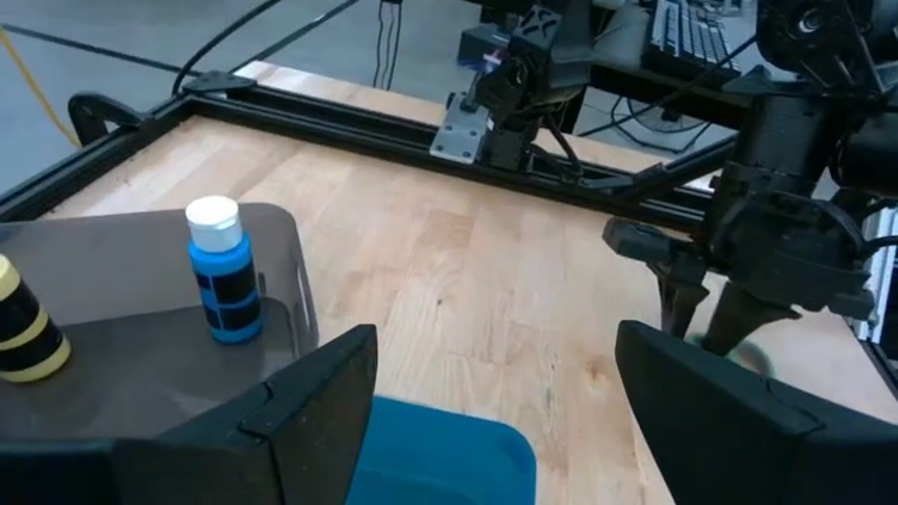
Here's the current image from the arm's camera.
In the approach direction, what's the distance between the fingertips and the blue label at (225, 274)?
A) 3.1 centimeters B) 14.8 centimeters C) 6.8 centimeters
=> B
What's the straight-line gap from fingertip to the teal tray at (449, 449)?
A) 28.1 centimeters B) 15.7 centimeters
=> B
The blue label at (225, 274), left of the hand or right of it?
A) right B) left
=> B
